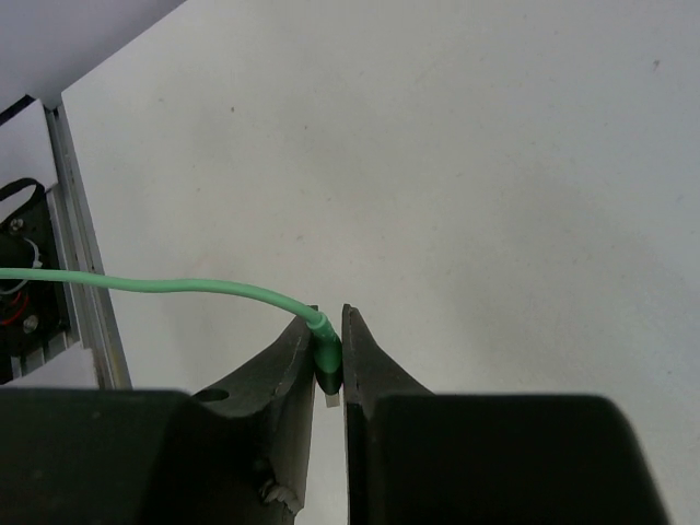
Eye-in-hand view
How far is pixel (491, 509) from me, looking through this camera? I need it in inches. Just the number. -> 1.1
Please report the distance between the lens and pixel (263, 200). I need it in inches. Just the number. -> 16.6
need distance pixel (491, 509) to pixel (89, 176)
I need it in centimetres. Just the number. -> 61.3
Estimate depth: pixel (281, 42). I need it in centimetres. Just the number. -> 50.0
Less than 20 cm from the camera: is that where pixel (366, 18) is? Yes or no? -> no
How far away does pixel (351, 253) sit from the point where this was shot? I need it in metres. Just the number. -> 0.368
